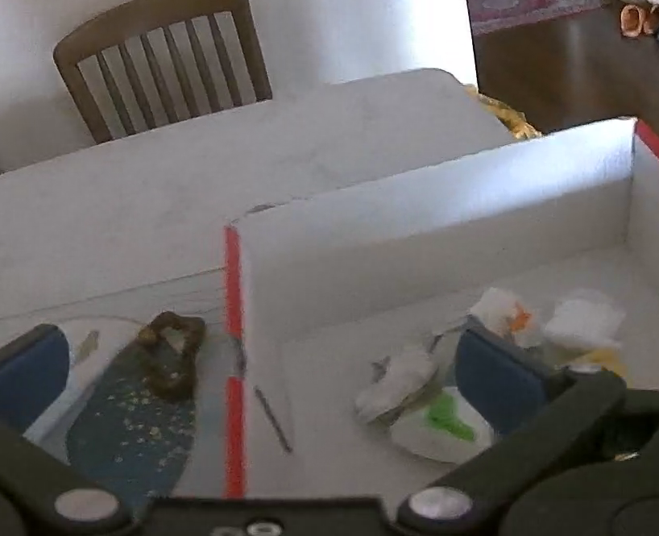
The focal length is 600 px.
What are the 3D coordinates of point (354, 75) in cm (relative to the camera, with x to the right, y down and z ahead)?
(6.8, -47.6, 144.3)

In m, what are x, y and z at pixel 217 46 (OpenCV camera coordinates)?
(-0.245, -0.490, 1.253)

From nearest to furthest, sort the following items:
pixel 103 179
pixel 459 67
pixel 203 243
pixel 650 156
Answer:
pixel 650 156, pixel 203 243, pixel 103 179, pixel 459 67

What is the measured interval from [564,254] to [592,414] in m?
0.37

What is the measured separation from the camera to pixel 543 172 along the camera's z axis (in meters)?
0.37

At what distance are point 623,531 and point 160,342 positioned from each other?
434 mm

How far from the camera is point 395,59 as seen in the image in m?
1.43

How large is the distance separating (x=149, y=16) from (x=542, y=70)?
1587 mm

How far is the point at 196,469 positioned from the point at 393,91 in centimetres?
47.6

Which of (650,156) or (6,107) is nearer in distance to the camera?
(650,156)

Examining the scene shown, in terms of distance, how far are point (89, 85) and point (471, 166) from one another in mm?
1143

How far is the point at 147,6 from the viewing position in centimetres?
115.7

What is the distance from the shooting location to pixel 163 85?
129.8cm

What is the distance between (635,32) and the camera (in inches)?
85.67

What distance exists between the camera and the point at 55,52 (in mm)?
1141

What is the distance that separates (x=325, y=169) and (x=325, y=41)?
0.91 m

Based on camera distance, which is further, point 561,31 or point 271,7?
point 561,31

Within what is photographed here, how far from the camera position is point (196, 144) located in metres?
0.68

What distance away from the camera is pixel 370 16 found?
1350 mm

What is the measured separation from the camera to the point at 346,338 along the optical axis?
0.42 m

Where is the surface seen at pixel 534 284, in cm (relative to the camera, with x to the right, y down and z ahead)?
(14.8, 1.4, 41.6)

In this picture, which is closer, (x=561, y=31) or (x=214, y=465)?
(x=214, y=465)

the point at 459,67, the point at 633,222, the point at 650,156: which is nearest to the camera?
the point at 650,156
